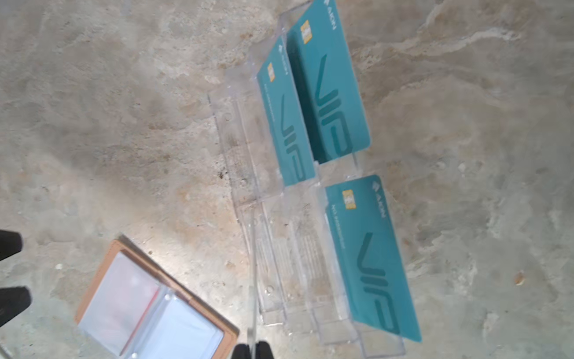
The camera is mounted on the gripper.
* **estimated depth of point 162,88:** 29.5 cm
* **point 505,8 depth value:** 27.0 cm
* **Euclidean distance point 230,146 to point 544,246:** 27.2 cm
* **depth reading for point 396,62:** 27.6 cm
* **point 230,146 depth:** 28.7 cm
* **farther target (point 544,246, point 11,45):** point 11,45
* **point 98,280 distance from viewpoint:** 29.1 cm
